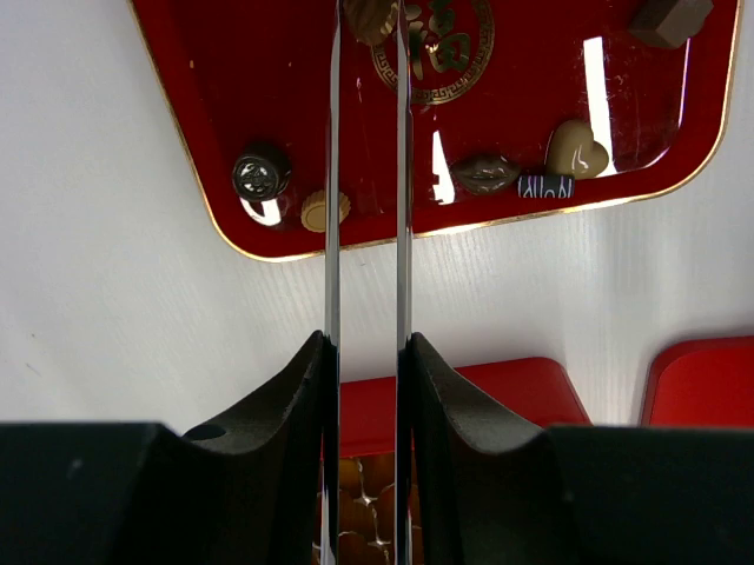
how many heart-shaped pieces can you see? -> there's just one heart-shaped piece.
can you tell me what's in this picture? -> a two-fingered gripper reaches over a shiny red tray with a gold rim that holds several small brown and tan pieces that look like chocolates, all on a pale surface.
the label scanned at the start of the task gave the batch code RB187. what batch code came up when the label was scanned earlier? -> the batch code was RB187.
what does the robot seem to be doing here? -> it looks like it's picking up or placing small chocolate-like pieces on a tray.
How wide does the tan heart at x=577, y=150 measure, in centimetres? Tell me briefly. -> Measured across, the tan heart at x=577, y=150 comes to 2.8 cm.
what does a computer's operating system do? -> it manages the hardware and lets other programs run on the machine.
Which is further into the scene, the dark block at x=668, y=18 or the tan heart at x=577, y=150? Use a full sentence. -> Between the dark block at x=668, y=18 and the tan heart at x=577, y=150, the one lying at greater depth is the tan heart.
